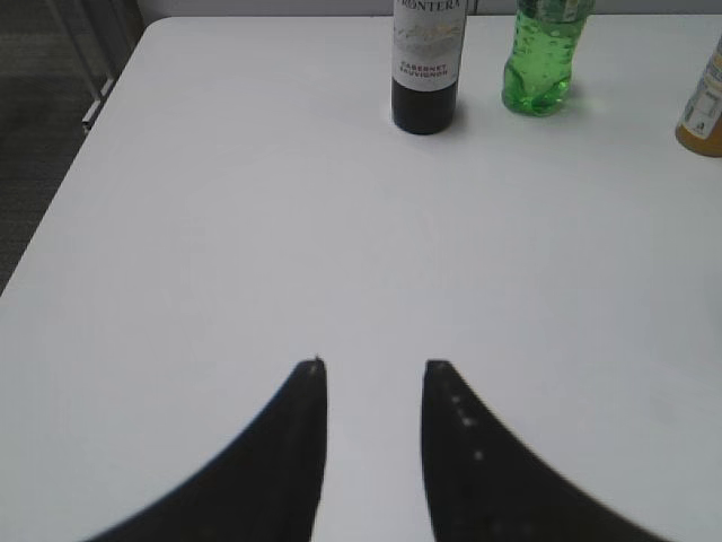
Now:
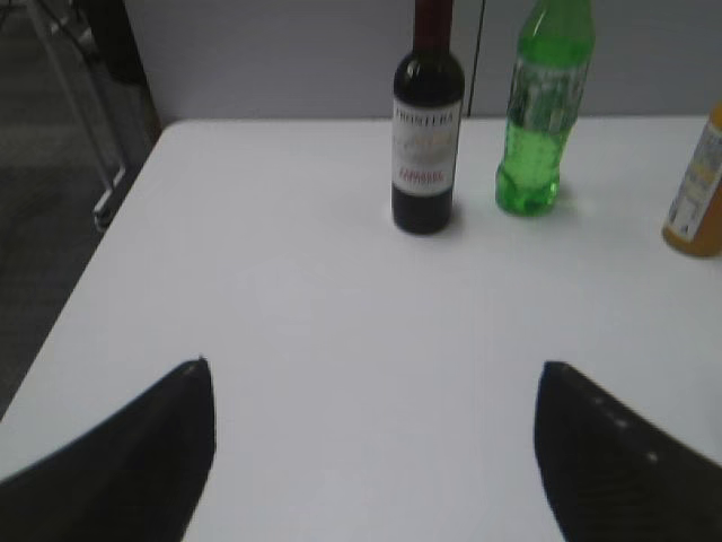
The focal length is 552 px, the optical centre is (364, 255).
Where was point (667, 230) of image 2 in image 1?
[681, 129]
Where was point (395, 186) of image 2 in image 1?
[395, 81]
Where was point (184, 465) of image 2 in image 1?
on the gripper
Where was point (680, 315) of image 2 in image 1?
[690, 216]
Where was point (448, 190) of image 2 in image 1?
[452, 85]
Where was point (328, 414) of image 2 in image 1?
[327, 316]
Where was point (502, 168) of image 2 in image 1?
[511, 63]
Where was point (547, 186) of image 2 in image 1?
[558, 83]
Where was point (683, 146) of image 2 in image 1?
[703, 40]
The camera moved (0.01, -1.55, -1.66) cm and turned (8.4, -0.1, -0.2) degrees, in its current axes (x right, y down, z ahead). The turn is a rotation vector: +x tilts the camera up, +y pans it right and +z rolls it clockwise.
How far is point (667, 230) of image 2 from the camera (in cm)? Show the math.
In image 1: (681, 129)
Lens distortion: small
With the camera's turn undone = (681, 129) rotated by (-8.4, 0.1, 0.2) degrees = (676, 213)
Parallax in y = 213 − 230 = -17 px
Pixels from centre = 213 − 255 = -42 px
Depth = (focal length × move down − pixels from centre × move ahead) ÷ parallax = (552 × (-1.55) − (-42) × (-1.66)) ÷ (-17) = (-855.6 − 69.72) ÷ (-17) = -925.32 ÷ (-17) = 54.4 cm
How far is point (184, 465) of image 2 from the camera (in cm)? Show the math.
In image 1: it moves with the camera, so can't triangulate
Estimated depth ≈ 10.4 cm
